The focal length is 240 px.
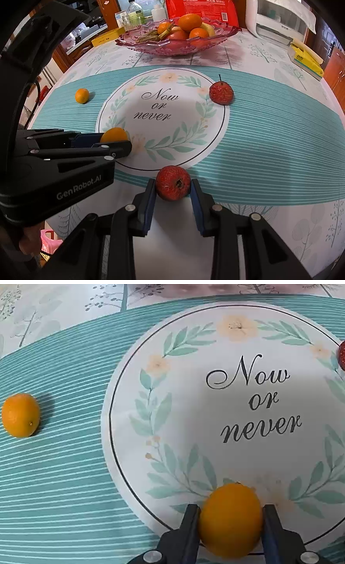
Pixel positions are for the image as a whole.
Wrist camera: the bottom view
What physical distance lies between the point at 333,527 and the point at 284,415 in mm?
77

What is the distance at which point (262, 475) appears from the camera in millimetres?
128

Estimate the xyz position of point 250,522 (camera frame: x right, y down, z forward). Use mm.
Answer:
(33, 44, 96)

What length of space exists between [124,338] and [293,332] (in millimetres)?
138

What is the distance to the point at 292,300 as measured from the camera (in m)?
0.19

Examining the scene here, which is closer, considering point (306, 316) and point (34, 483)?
point (34, 483)

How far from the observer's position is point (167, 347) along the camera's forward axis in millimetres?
178

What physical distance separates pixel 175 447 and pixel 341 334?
0.564 feet

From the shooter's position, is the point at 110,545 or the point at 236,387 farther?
the point at 236,387

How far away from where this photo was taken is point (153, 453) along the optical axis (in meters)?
0.14

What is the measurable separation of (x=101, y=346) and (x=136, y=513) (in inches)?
5.37

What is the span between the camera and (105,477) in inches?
5.67

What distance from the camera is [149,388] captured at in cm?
16.5

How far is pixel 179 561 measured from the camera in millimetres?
75

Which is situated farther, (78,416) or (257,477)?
(78,416)

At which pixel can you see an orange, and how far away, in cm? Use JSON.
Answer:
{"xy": [230, 526], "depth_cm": 9.6}

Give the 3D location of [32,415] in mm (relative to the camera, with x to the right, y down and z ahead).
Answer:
(-103, -9, 155)

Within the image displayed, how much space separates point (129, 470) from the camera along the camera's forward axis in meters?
0.14
